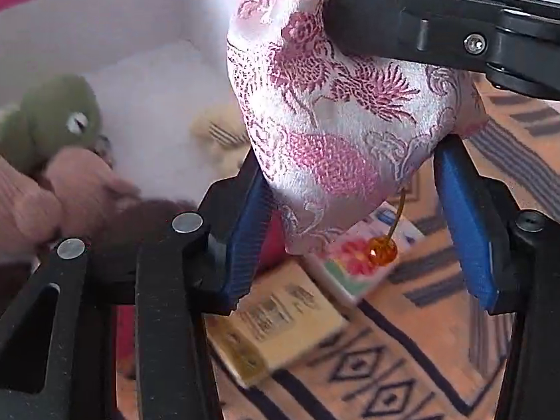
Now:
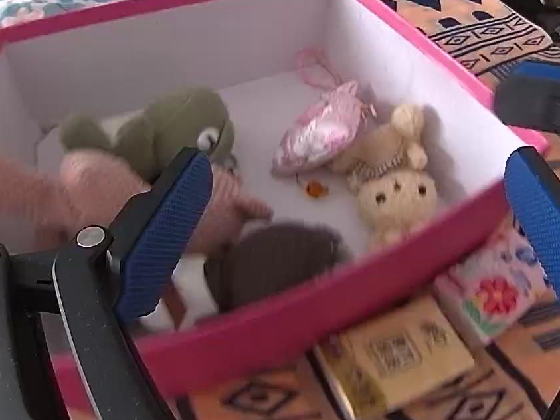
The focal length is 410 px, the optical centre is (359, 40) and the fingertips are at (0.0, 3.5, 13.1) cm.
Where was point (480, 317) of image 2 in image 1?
[344, 278]
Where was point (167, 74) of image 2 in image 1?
[44, 60]
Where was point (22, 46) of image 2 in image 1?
out of view
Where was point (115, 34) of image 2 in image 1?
out of view
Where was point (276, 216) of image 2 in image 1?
[143, 192]
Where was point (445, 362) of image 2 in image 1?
[317, 322]
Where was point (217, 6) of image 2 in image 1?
out of view
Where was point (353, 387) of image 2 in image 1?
[233, 350]
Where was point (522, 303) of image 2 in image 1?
[387, 262]
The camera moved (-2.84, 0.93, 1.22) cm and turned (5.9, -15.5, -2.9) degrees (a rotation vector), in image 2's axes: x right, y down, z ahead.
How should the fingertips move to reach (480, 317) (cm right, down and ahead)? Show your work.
Match in image 1: (344, 278)
Lens distortion: too large to triangulate
Depth by eye ≈ 18.8 cm
Right of the camera ≈ 6.9 cm
Down from the camera ≈ 15.8 cm
From the fingertips = (right, down, depth) - fingertips = (6.9, 15.8, 18.8) - (0.0, 3.5, 13.1) = (6.9, 12.3, 5.7) cm
If I closed now, would that point be between the fingertips? no
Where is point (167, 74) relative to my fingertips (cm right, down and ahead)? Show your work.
Match in image 1: (44, 60)
Lens distortion: too large to triangulate
Depth by eye ≈ 31.6 cm
Right of the camera ≈ -16.0 cm
Down from the camera ≈ 2.8 cm
From the fingertips = (right, down, depth) - fingertips = (-16.0, 2.8, 31.6) - (0.0, 3.5, 13.1) = (-16.0, -0.7, 18.5) cm
If I closed now, would that point be between the fingertips? no
